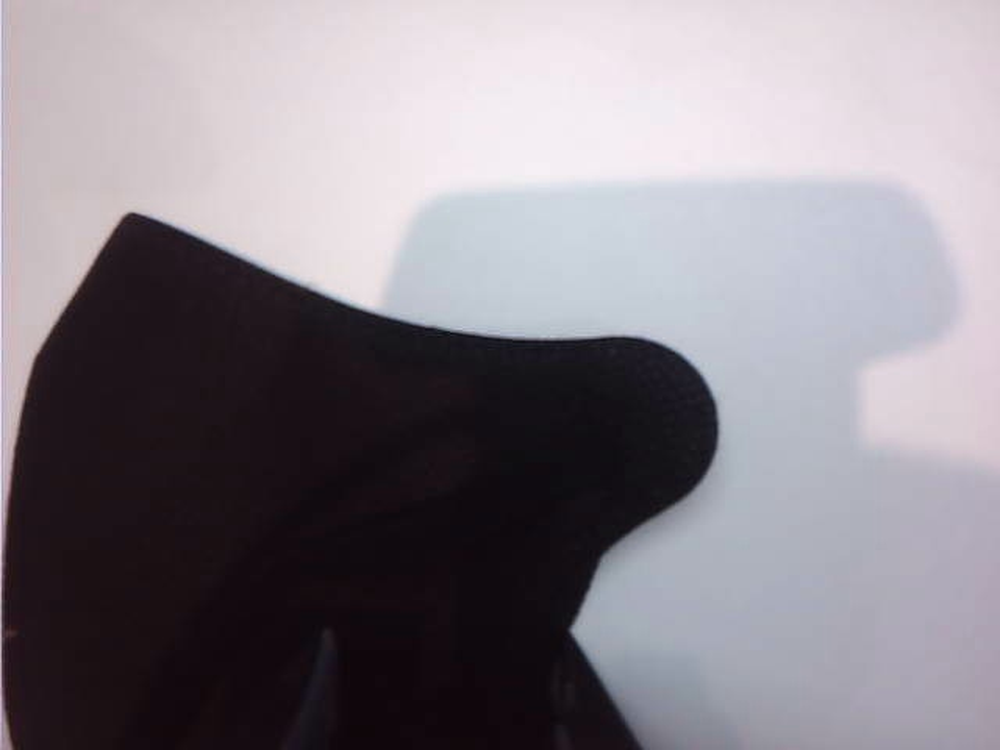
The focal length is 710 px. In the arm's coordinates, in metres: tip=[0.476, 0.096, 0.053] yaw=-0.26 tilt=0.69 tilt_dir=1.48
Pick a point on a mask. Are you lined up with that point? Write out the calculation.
Mask: at (314, 467)
Spot straight below the gripper: (452, 638)
Gap right in the image ≈ -0.022 m
Gap up in the image ≈ 0.023 m
Image right, in the arm's axes = (cos(yaw), sin(yaw)) = (cos(-0.26), sin(-0.26)) = (0.966, -0.257)
Image up, in the arm's axes = (-sin(yaw), cos(yaw)) = (0.257, 0.966)
Move = gap right × image right + gap up × image up = -0.022 × (0.966, -0.257) + 0.023 × (0.257, 0.966) = (-0.015, 0.028) m
New position = tip + move = (0.476, 0.096) + (-0.015, 0.028) = (0.461, 0.124) m
Length of the move = √((-0.015)² + 0.028²) = 0.032 m
Lined up (within 0.02 m)? 0.032 ≥ 0.02, so no
